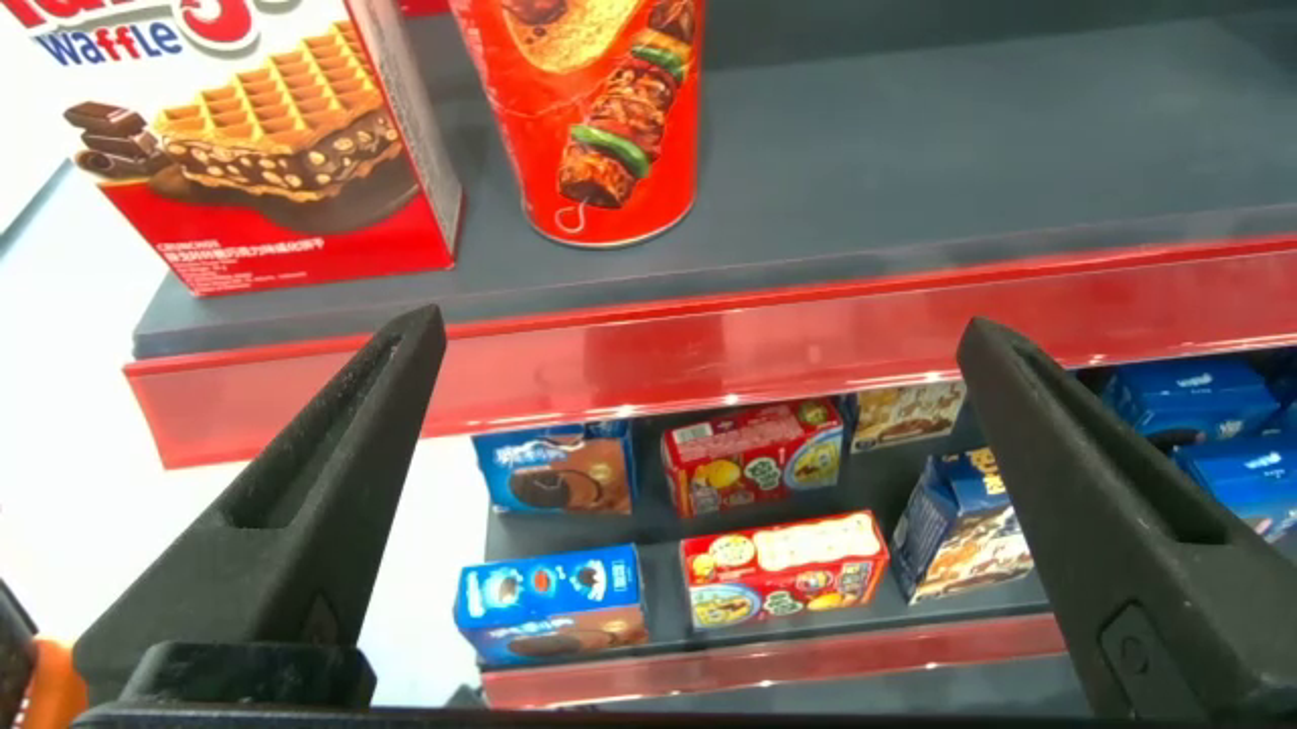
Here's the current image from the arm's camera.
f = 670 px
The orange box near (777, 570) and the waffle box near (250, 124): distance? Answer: 391 mm
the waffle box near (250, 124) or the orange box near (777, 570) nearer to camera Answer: the waffle box
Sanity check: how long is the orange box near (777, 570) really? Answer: 140 mm
